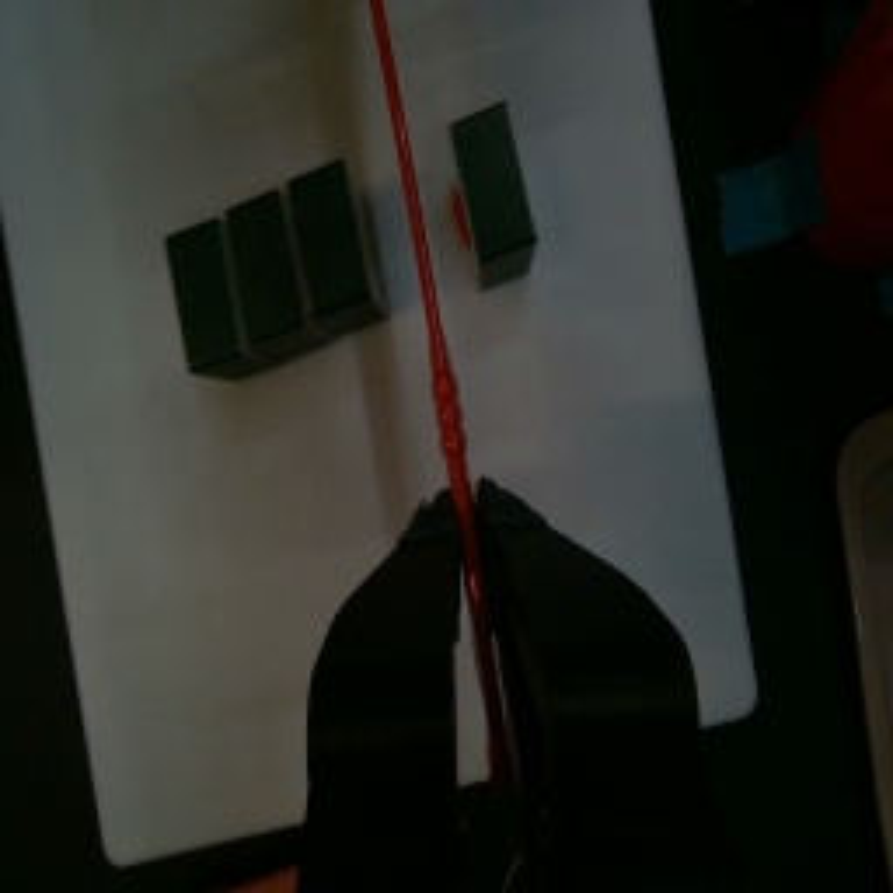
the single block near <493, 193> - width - 1.8 cm
